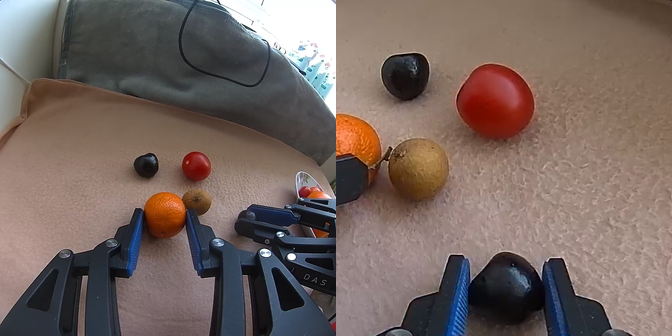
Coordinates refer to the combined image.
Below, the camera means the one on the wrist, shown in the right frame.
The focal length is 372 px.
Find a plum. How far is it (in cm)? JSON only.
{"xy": [407, 75], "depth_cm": 17.7}
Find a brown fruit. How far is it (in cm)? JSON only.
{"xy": [419, 167], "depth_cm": 14.0}
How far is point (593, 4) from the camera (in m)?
0.212
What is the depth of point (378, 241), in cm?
14.5
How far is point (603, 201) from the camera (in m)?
0.145
